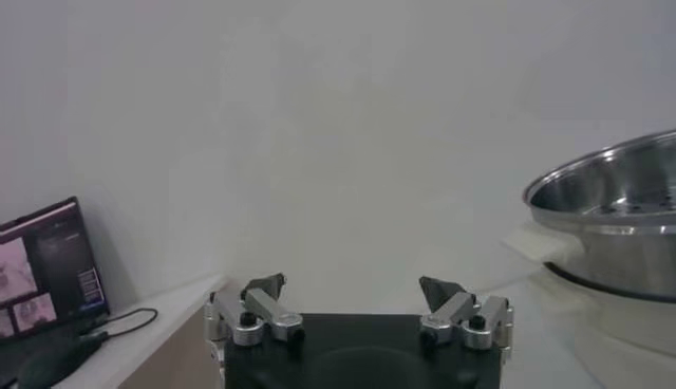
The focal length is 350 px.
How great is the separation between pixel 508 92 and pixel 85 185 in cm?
89.3

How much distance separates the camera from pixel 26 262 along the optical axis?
0.76 meters

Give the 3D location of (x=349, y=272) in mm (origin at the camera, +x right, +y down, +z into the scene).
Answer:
(23, 147, 717)

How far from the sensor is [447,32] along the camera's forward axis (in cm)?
62.9

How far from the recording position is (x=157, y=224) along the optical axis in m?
0.75

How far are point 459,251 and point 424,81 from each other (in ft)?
1.08

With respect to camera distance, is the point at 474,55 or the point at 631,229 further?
the point at 474,55

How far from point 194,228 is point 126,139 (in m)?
0.24

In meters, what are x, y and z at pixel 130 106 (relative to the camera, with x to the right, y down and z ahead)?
(-0.434, -0.196, 0.723)

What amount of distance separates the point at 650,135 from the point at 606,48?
0.24m

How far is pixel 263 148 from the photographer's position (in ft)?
2.30

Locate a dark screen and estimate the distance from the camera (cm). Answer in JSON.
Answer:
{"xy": [42, 277], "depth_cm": 75.5}

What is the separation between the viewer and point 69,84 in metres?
0.73

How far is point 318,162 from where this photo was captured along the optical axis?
691mm

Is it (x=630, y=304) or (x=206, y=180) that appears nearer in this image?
(x=630, y=304)

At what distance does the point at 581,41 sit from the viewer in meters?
0.60

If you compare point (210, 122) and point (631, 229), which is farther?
point (210, 122)

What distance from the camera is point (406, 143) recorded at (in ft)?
2.18
